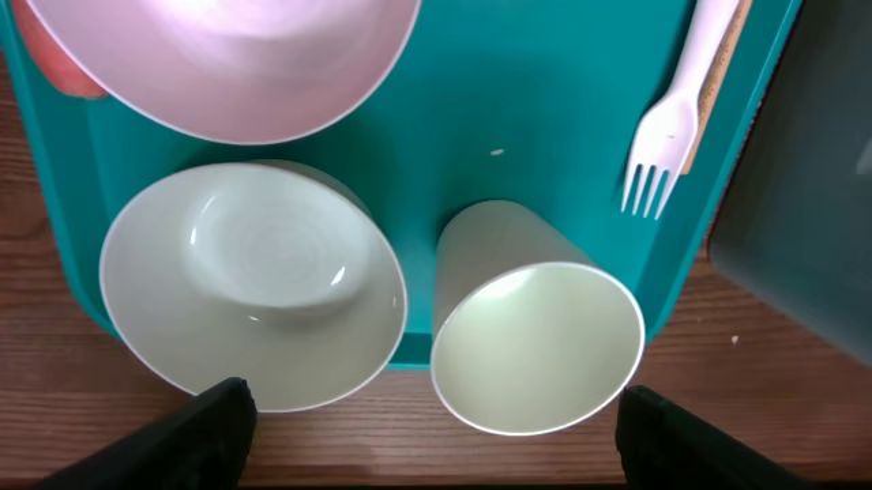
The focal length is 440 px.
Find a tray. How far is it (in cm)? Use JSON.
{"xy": [527, 79], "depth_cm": 19.3}
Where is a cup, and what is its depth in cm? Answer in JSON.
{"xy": [540, 324], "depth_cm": 20.6}
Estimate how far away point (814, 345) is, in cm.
28.6
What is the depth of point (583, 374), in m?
0.18
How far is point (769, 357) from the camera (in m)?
0.29
